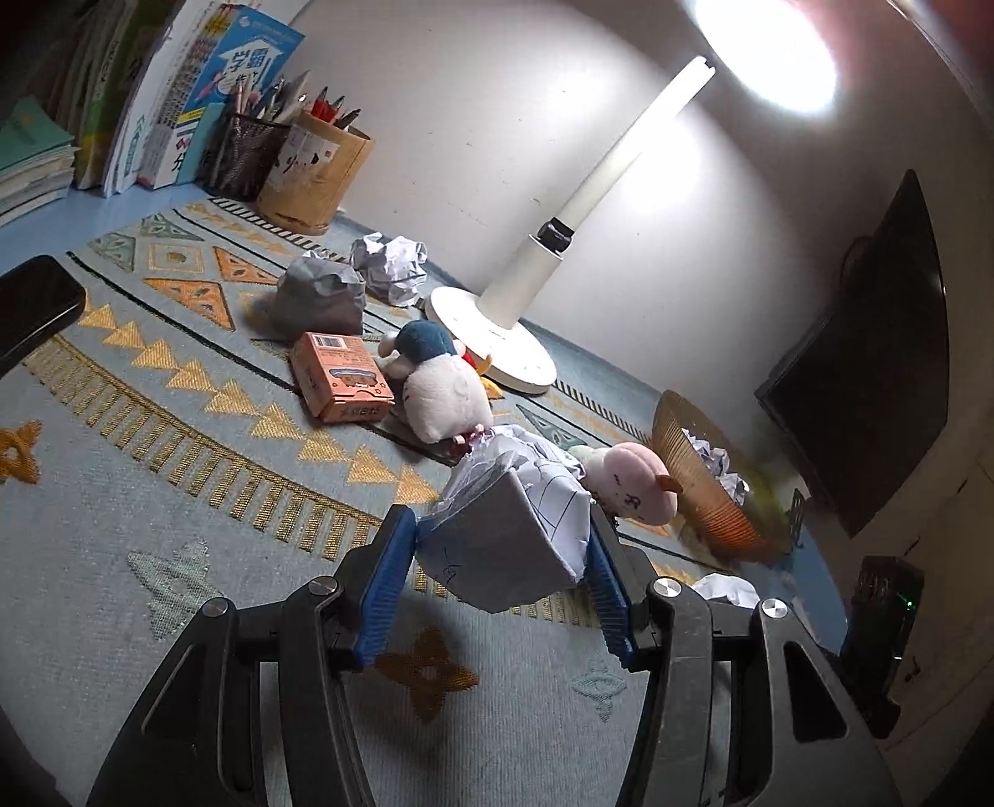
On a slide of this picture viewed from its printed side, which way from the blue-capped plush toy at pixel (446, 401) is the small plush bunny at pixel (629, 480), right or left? Right
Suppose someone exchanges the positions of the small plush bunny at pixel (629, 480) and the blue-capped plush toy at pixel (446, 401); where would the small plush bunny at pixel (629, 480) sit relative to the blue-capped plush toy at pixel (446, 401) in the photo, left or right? Left
